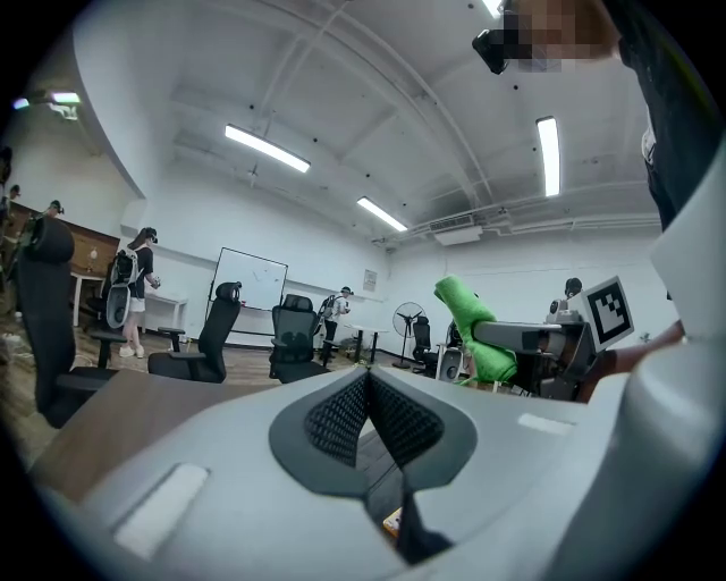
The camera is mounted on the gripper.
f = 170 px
**Question:** What's the depth to point (238, 379)?
a) 5.3 ft
b) 3.0 ft
**Answer:** a

**Question:** i need the depth for point (331, 292)
a) 3.7 ft
b) 23.3 ft
c) 6.9 ft
d) 12.6 ft
**Answer:** d

**Question:** Is point (222, 364) less than 8 ft from the camera?
a) Yes
b) No
**Answer:** a

**Question:** Tell me the distance between the camera and point (408, 157).
a) 7.4 ft
b) 16.3 ft
**Answer:** a

